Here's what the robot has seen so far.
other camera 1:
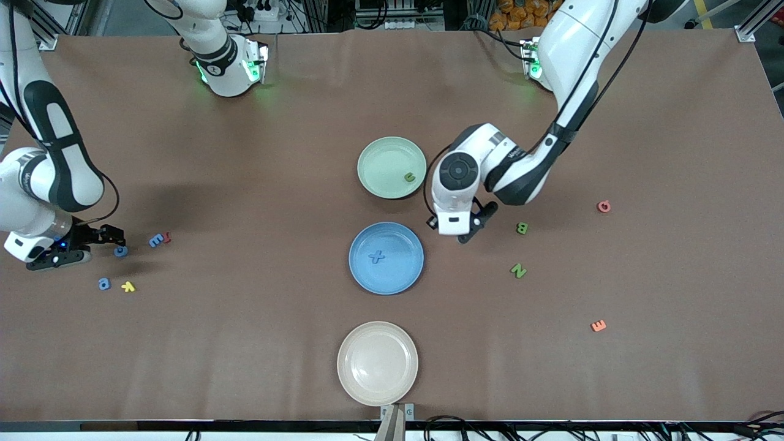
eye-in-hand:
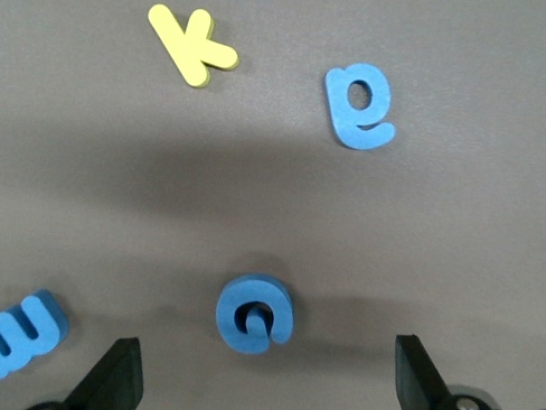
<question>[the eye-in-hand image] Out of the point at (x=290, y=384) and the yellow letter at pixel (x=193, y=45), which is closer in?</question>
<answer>yellow letter at pixel (x=193, y=45)</answer>
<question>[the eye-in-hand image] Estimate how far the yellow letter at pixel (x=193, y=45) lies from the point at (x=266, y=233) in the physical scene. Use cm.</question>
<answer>7.9</answer>
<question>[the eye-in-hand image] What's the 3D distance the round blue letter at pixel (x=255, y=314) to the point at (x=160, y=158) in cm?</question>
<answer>7.5</answer>
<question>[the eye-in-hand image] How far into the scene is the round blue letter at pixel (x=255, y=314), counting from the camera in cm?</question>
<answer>18.1</answer>
